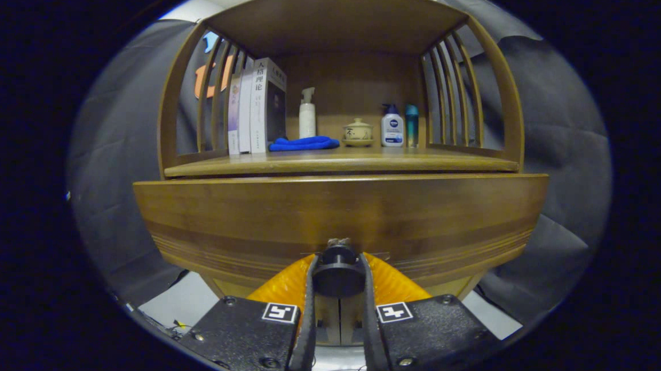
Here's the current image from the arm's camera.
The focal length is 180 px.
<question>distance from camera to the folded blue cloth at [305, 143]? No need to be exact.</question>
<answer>15 in from the camera.</answer>
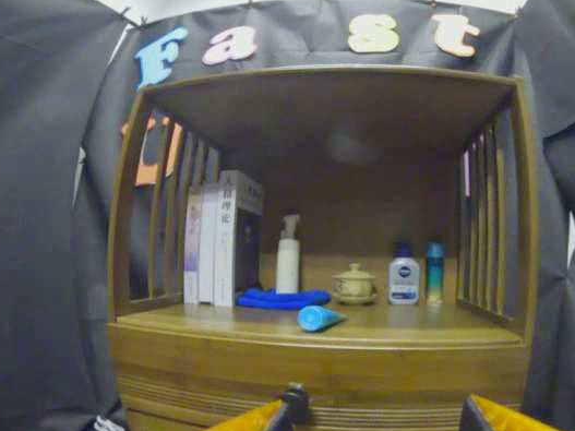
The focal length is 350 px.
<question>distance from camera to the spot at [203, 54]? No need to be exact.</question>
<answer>52 in from the camera.</answer>
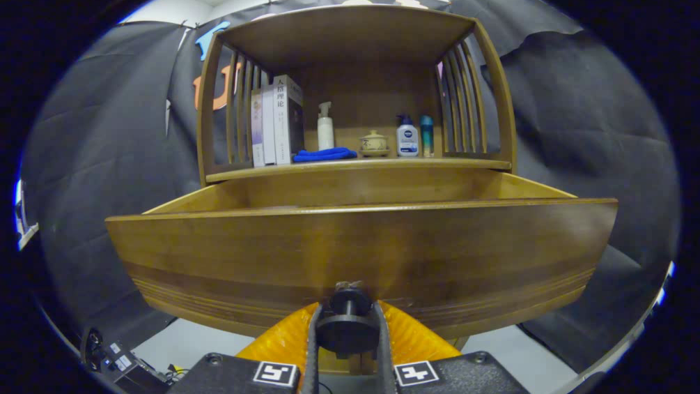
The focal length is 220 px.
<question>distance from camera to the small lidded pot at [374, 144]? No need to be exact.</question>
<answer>23 in from the camera.</answer>
